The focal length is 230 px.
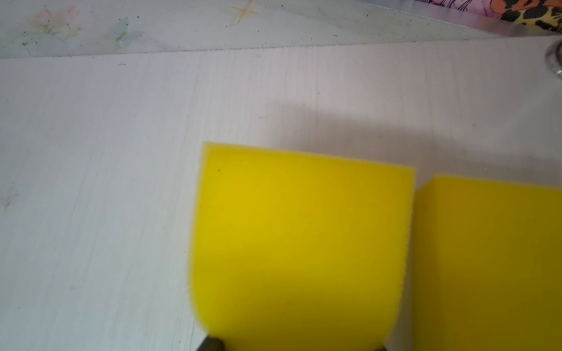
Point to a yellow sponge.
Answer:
(299, 239)

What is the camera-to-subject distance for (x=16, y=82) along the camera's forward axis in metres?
0.193

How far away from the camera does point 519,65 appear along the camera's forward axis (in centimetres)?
13.8

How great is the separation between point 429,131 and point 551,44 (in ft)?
0.309

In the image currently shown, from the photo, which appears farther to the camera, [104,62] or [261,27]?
[261,27]

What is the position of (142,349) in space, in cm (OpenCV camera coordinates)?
(-7.0, 8.3, 11.7)

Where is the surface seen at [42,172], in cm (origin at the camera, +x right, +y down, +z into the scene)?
(-15.7, -0.1, 16.2)

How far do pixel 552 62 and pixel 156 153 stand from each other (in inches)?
9.69

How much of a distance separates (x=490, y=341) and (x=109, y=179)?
0.676ft

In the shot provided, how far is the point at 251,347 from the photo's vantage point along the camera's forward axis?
0.070 metres

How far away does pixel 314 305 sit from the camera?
0.223 feet

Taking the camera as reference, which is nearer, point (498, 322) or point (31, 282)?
point (498, 322)

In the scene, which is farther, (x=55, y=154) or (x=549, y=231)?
(x=55, y=154)

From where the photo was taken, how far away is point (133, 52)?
0.929ft

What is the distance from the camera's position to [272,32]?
26.4cm

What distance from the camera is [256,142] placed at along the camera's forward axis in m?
0.147

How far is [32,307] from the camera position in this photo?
0.132 meters

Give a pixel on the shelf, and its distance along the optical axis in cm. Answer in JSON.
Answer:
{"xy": [72, 186], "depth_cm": 15.5}

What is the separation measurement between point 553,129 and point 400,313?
128 mm
